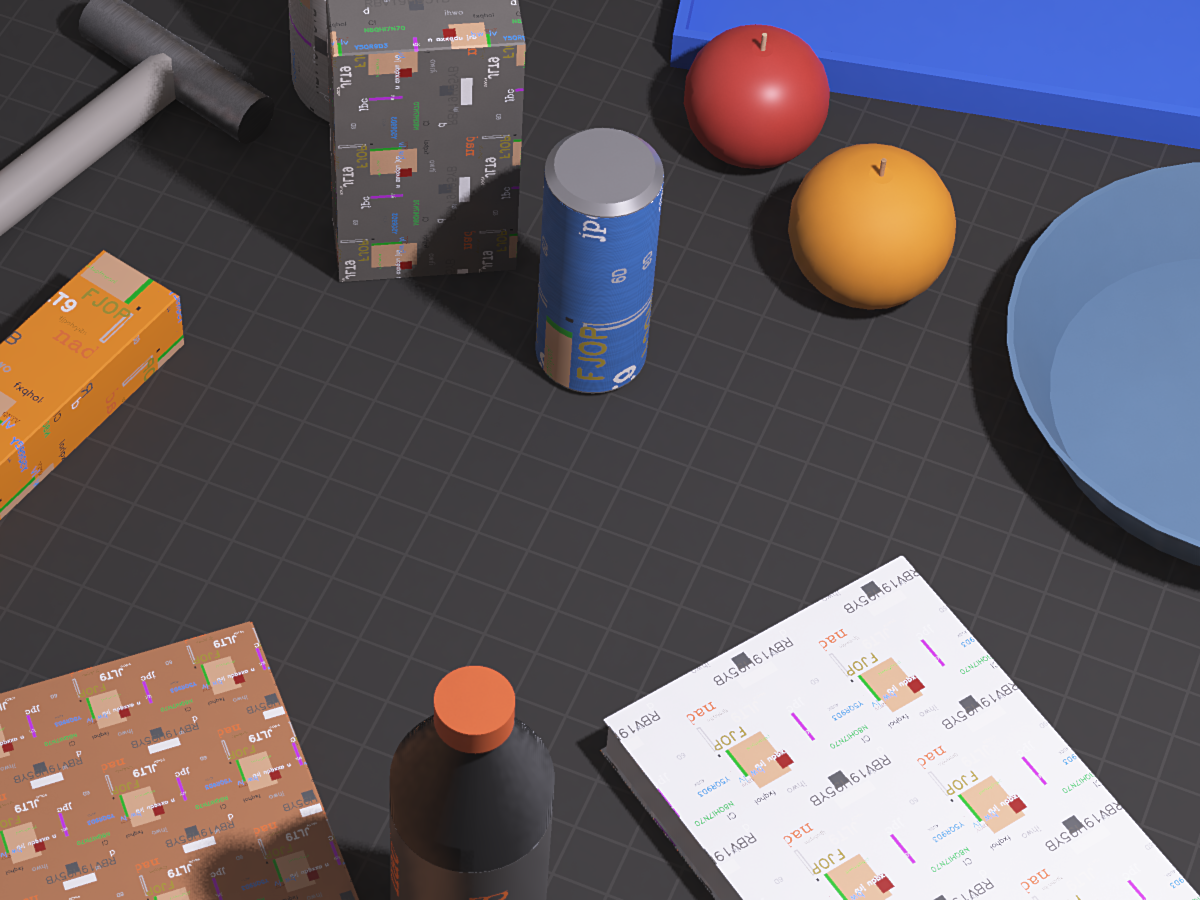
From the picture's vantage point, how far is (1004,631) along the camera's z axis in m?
1.382

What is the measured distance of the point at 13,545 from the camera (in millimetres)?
1384

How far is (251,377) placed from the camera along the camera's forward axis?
144.8 centimetres

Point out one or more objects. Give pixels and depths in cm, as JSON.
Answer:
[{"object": "box", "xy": [425, 135], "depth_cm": 141.0}, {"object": "can", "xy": [597, 258], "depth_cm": 136.9}]

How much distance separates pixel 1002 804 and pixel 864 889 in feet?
0.243

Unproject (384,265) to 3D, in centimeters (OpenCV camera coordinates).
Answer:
(-10.4, -8.9, 148.0)

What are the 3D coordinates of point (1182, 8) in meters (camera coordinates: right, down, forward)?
(0.308, -0.234, 1.623)

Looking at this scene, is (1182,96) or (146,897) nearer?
(146,897)

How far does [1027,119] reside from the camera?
5.154 feet

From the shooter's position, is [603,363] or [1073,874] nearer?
[1073,874]

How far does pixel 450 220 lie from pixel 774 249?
166 millimetres

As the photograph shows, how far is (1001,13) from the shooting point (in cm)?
161.5

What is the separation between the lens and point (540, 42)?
1.590 metres

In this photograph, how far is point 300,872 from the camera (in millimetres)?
1262

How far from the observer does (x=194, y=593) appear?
54.06 inches

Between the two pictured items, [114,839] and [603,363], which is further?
[603,363]

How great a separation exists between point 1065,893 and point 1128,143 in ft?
1.495

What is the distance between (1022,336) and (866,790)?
25.7cm
